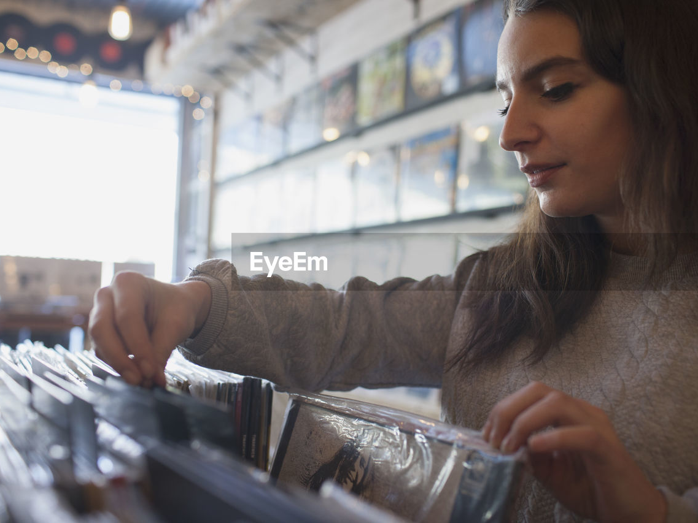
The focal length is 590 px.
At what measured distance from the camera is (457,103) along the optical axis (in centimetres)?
248

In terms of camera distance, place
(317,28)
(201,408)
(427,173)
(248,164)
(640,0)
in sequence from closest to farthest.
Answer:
(201,408) < (640,0) < (427,173) < (317,28) < (248,164)

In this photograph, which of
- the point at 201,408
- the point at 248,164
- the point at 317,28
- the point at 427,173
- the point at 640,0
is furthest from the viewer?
the point at 248,164

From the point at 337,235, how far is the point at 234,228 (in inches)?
63.1

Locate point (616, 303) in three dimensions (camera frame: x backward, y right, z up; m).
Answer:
(-0.83, 0.38, -0.06)

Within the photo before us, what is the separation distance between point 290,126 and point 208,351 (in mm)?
3268

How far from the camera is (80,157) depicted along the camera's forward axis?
506cm

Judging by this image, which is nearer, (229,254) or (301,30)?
(301,30)

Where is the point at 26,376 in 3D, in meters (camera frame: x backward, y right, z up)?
(-0.55, -0.30, -0.11)

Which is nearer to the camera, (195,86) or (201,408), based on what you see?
(201,408)

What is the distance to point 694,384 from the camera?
691mm

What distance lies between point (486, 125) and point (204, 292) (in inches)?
70.6

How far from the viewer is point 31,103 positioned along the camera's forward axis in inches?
196

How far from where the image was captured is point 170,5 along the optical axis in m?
4.85

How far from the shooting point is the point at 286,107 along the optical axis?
3.95m

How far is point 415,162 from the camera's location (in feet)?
8.87

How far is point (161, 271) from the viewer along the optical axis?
17.7 ft

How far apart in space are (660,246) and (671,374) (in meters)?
0.18

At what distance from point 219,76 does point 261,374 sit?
14.0 ft

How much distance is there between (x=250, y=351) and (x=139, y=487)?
0.45 m

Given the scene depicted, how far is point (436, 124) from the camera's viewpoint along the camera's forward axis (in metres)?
2.60

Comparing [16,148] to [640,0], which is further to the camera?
[16,148]

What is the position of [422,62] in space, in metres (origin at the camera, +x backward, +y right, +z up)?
(-2.68, 0.34, 0.91)
